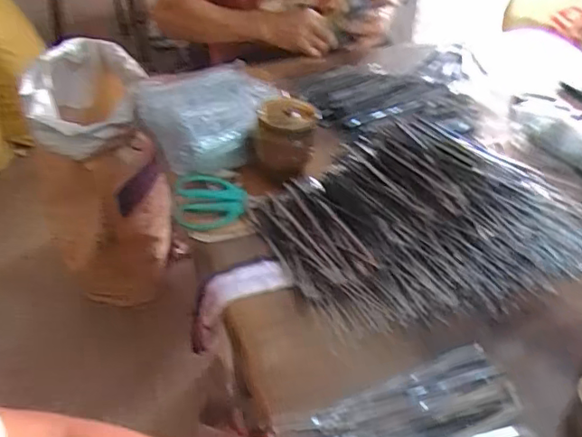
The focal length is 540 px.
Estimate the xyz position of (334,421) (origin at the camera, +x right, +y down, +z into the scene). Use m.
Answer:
(0.039, 0.179, 0.480)

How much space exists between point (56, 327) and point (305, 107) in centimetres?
90.0

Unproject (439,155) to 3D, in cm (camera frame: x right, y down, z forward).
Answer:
(17.5, -7.4, 63.4)

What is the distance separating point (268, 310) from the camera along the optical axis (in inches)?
23.81

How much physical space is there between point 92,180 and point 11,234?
70.0cm

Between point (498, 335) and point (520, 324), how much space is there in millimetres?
34

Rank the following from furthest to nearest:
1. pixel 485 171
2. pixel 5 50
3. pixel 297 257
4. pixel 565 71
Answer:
1. pixel 5 50
2. pixel 565 71
3. pixel 297 257
4. pixel 485 171

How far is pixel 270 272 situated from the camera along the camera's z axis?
2.087 feet

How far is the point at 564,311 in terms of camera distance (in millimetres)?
621

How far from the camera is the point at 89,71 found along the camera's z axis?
1218 mm

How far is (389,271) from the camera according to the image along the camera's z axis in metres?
0.61

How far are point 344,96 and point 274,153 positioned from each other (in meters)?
0.26

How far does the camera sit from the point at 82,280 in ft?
4.20

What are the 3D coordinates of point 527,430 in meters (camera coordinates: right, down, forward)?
(0.218, 0.195, 0.499)

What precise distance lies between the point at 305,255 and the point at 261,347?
129 millimetres

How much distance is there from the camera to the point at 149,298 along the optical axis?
4.236 feet

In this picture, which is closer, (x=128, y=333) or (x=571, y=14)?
(x=128, y=333)

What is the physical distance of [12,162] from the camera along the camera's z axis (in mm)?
1690

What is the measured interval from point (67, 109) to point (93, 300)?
17.72 inches

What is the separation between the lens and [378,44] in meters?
1.07

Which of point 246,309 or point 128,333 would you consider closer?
point 246,309

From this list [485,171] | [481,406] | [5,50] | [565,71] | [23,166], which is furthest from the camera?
[23,166]

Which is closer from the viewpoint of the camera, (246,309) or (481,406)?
(481,406)
